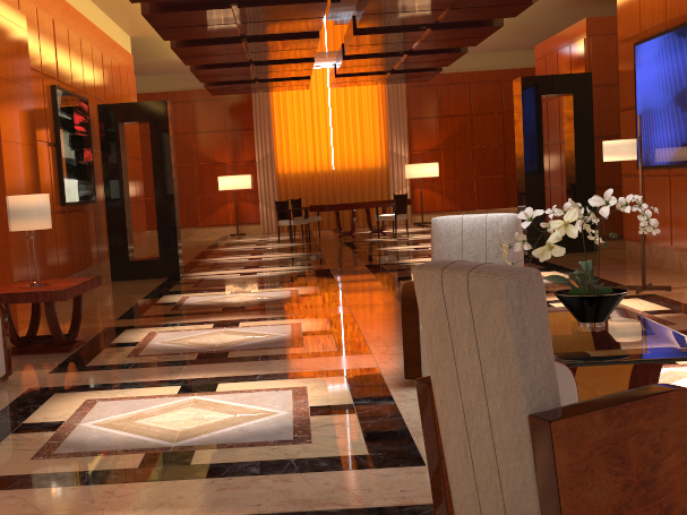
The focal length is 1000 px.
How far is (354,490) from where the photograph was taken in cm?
397

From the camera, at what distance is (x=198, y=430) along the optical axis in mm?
5069

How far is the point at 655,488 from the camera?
278 cm

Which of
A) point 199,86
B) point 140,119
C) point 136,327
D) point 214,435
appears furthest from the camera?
point 199,86

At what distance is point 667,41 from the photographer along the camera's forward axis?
10.9 metres

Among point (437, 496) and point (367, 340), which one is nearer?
point (437, 496)

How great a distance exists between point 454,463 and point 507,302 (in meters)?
0.72

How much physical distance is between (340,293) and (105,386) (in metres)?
4.84

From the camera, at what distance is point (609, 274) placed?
11.4 m

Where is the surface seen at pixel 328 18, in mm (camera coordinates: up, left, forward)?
(4344, 277, 18415)

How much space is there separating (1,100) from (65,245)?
3.15 m

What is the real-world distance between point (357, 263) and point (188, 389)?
28.9 feet

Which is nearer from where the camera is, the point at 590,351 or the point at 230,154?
the point at 590,351

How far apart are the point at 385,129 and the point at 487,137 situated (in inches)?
102

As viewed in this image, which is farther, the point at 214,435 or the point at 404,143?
the point at 404,143

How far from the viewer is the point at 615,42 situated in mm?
16179

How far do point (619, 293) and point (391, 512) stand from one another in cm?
156

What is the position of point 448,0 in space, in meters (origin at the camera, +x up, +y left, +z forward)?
(3.07, -1.25, 12.21)

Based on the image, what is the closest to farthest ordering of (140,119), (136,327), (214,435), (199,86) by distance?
(214,435) < (136,327) < (140,119) < (199,86)

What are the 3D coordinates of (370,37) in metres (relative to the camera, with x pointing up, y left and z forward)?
(3.23, -0.39, 14.93)

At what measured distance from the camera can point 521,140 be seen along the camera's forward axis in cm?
1439

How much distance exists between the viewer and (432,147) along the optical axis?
2578cm

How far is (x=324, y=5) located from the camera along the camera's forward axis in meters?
11.9
